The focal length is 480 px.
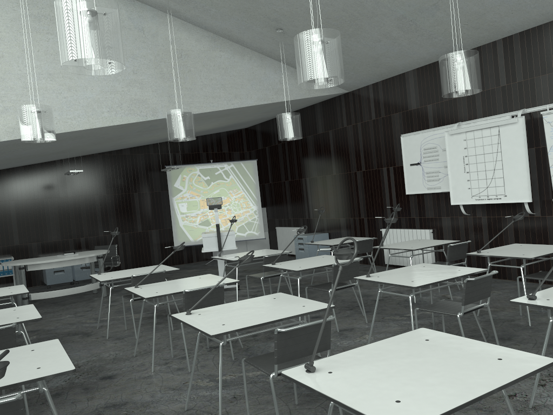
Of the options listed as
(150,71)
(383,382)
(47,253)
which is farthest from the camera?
(47,253)

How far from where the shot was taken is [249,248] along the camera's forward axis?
11.6 m

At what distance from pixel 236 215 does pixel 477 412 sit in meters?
8.10

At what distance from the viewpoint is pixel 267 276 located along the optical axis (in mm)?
6065

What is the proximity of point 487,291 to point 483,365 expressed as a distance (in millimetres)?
1948

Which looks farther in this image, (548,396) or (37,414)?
(37,414)

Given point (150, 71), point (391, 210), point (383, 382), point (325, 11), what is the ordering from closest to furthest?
1. point (383, 382)
2. point (325, 11)
3. point (150, 71)
4. point (391, 210)

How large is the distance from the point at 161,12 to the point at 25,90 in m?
2.31

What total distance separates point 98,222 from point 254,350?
6.97 metres

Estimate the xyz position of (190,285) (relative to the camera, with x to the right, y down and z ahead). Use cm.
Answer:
(-80, 72, 447)

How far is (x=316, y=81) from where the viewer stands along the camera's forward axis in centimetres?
367

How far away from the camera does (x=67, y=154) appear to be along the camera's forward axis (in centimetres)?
932

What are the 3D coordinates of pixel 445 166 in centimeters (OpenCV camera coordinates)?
(256, -62, 723)

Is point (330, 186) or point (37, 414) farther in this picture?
point (330, 186)

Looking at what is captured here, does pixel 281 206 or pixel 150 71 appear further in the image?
pixel 281 206

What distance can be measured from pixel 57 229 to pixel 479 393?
973cm

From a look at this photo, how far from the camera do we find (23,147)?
6886 millimetres

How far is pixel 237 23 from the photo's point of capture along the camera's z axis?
715 cm

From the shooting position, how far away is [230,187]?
35.1ft

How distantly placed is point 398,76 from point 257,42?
2379mm

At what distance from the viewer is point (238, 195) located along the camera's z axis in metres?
10.7

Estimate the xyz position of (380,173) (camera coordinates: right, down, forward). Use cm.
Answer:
(184, -60, 844)

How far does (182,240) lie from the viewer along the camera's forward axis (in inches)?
414
